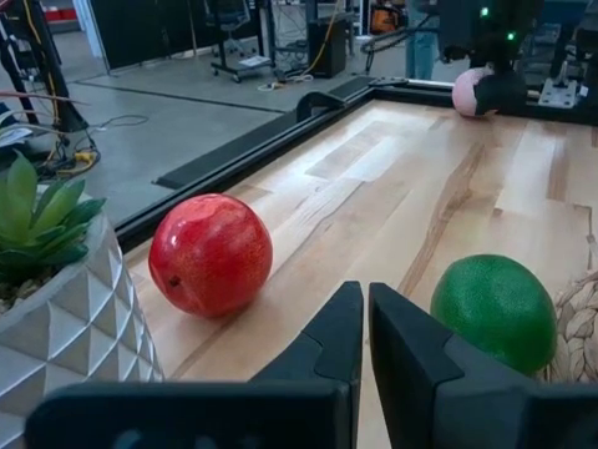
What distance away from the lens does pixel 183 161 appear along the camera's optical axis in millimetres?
2893

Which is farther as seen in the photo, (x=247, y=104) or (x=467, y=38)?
(x=247, y=104)

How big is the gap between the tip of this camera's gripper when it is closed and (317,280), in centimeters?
21.1

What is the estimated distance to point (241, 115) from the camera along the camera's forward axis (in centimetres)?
369.5

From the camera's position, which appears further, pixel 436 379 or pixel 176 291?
pixel 176 291

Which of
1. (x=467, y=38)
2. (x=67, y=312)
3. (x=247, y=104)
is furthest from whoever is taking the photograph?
(x=247, y=104)

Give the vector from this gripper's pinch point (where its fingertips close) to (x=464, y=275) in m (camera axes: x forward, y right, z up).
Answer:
(0.111, 0.074, -0.008)

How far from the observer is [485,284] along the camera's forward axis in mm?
207

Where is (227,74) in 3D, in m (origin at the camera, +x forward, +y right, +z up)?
(4.964, -0.853, 1.813)

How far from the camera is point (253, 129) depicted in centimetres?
338.5

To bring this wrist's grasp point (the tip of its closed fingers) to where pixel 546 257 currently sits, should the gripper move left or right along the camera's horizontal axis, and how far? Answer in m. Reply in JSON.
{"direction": "right", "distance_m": 0.194}

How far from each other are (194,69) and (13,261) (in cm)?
561.3

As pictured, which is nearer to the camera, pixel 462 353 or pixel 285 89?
pixel 462 353

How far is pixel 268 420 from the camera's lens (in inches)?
1.40

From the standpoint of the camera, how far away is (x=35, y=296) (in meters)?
0.15

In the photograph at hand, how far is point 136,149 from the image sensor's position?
10.318 feet

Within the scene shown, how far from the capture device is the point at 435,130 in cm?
59.7

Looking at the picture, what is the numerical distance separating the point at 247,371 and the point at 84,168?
120.23 inches

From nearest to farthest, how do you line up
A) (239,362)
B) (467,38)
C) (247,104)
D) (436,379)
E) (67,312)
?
(436,379) → (67,312) → (239,362) → (467,38) → (247,104)

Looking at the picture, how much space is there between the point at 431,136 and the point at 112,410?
23.57 inches

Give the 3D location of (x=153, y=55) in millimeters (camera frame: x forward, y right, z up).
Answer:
(5312, -1844, 2160)

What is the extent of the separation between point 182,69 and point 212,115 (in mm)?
1980

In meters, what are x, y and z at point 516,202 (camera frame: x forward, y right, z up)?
(0.408, 0.229, 0.023)

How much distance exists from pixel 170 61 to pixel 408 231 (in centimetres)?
597.6

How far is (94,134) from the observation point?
11.381 feet

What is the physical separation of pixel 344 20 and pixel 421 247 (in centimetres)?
483.8

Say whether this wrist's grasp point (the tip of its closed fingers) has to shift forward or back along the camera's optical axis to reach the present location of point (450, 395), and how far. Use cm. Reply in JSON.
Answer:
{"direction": "back", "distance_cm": 5.7}
